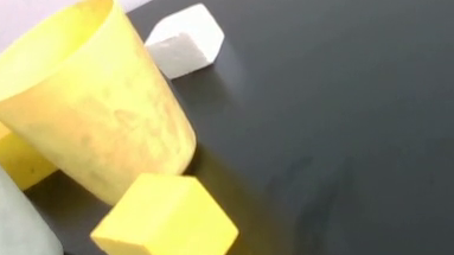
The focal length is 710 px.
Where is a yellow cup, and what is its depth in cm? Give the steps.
Position in the image: (77, 87)
Endpoints: (32, 144), (157, 69)
Size in pixels = √((157 - 32)² + (144 - 69)²) = 146 px
Actual size ≈ 6.3 cm
Distance from the camera = focal length × actual size / size in pixels = 710 × 6.3 / 146 = 30.6 cm
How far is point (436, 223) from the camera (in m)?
0.243
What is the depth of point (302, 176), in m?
0.296
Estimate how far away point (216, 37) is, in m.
0.421
